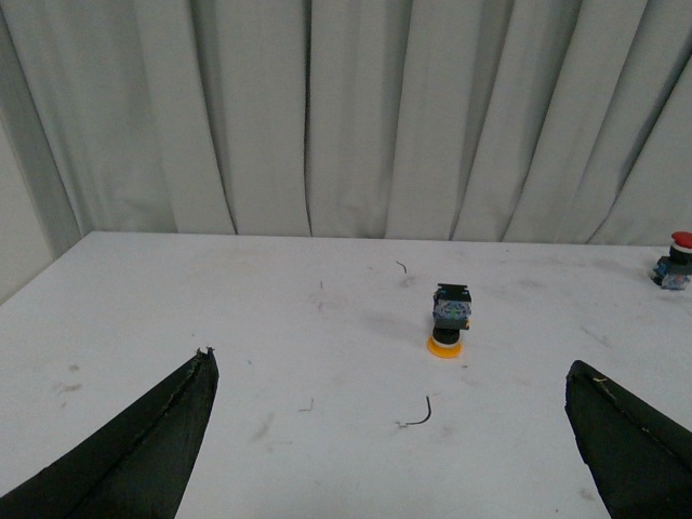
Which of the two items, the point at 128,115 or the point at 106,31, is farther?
the point at 128,115

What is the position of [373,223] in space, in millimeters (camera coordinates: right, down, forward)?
(44, -68, 694)

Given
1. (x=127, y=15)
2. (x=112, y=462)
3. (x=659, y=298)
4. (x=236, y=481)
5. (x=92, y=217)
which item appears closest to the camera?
(x=112, y=462)

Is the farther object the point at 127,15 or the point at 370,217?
the point at 370,217

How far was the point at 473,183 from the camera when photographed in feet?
2.10

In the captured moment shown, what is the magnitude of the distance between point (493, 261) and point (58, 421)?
0.58 metres

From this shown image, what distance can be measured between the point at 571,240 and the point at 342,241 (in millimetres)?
376

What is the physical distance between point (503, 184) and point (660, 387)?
13.03 inches

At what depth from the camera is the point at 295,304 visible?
0.56 metres

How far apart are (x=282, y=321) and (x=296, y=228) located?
8.53 inches

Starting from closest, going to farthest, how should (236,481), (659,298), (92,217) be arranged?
1. (236,481)
2. (659,298)
3. (92,217)

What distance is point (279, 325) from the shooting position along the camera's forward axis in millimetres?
517

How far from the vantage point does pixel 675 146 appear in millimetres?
598

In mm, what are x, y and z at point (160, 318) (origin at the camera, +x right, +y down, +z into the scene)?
(-227, 64, 526)

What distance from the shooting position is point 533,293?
1.926 ft

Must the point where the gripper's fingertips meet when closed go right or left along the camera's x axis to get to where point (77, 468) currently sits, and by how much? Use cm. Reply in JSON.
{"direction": "left", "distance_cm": 4.9}

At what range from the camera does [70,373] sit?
44.4 cm

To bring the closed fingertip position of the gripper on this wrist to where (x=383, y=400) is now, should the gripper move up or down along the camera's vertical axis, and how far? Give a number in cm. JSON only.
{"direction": "down", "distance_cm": 11.1}

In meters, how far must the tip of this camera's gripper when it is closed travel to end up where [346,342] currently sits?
0.40

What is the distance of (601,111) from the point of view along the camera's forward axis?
559mm

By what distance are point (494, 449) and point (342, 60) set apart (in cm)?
46.8

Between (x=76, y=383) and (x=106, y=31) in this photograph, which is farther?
(x=106, y=31)

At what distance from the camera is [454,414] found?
1.346ft

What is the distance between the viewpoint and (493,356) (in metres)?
0.48

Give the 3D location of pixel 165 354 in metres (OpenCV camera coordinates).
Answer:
(-0.198, 0.097, 0.472)

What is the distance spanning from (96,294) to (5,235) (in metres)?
0.14

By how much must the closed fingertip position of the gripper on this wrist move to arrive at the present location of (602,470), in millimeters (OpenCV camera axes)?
(43, 20, -15)
